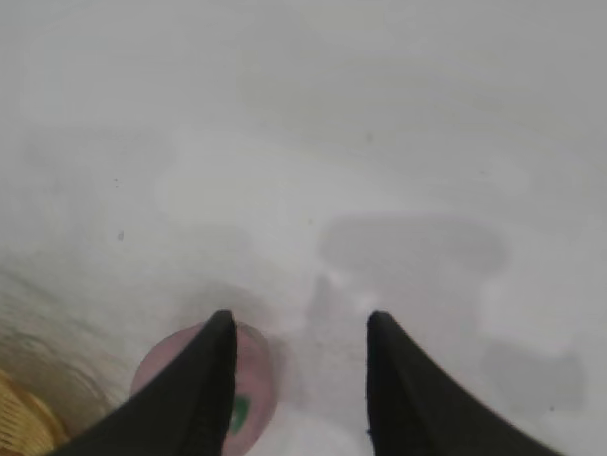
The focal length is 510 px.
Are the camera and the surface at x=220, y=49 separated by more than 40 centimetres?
no
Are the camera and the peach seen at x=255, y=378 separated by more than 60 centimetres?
no
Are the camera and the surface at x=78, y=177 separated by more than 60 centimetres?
no
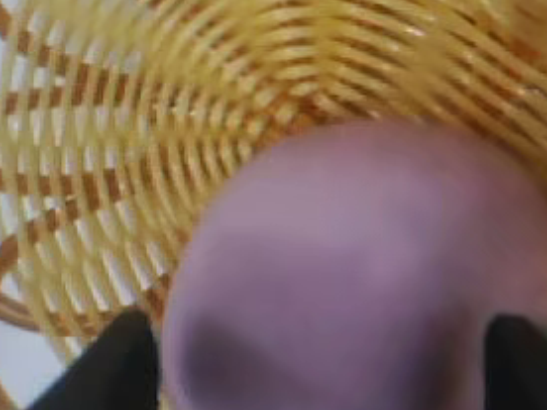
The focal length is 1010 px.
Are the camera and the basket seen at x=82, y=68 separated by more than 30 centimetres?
no
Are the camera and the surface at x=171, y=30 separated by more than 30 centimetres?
no
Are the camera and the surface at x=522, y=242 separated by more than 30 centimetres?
no
